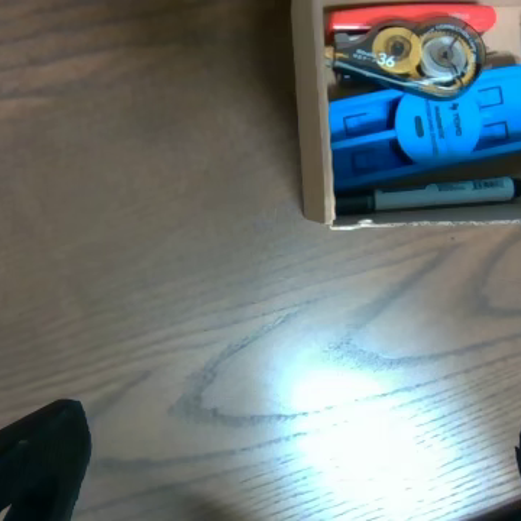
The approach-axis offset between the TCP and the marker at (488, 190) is 0.221 metres.
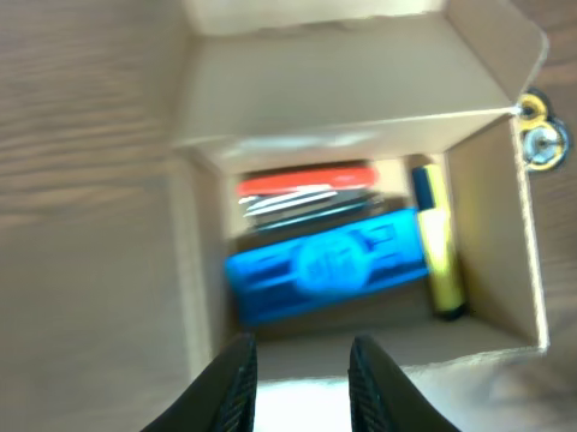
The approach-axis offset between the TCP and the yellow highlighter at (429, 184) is 0.203 metres.
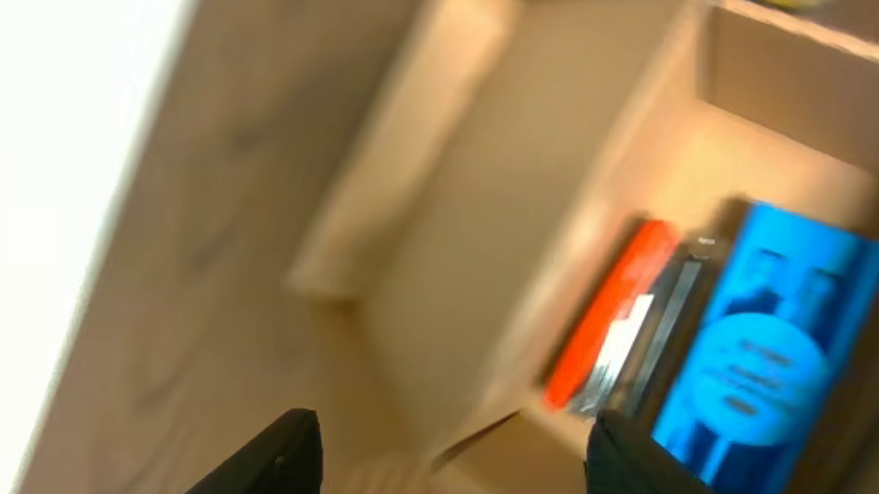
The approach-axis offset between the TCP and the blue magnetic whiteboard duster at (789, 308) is 0.127 metres.
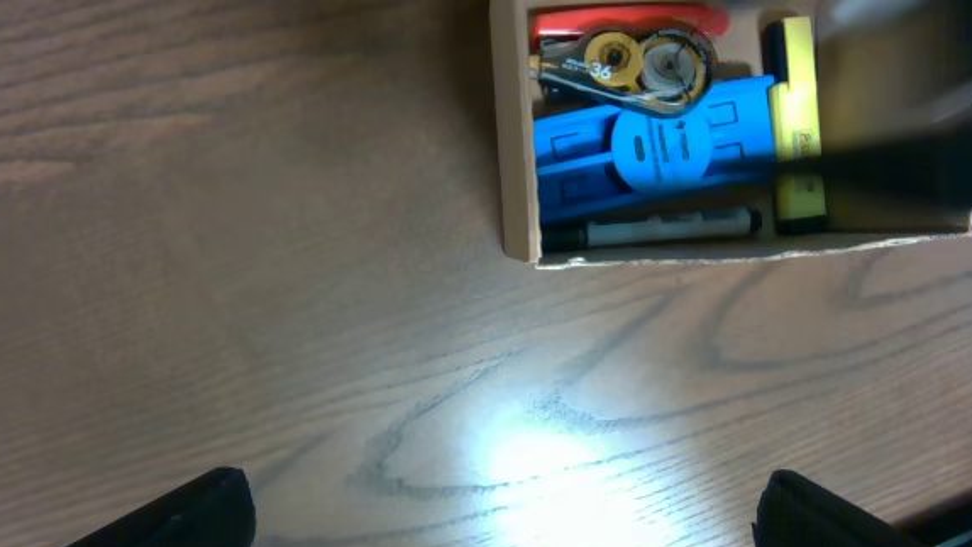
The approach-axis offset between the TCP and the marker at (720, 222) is 0.221 metres.
